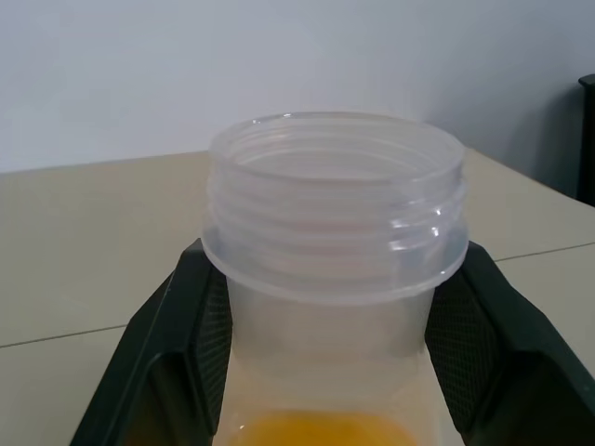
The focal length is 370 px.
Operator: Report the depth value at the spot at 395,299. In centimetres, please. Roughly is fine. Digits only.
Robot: 6
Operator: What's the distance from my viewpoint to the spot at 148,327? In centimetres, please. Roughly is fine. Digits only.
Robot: 6
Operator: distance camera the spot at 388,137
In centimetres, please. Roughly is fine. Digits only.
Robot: 8
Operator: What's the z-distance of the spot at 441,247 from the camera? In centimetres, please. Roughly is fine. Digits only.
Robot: 7
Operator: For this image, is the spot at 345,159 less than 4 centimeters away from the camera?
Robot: No
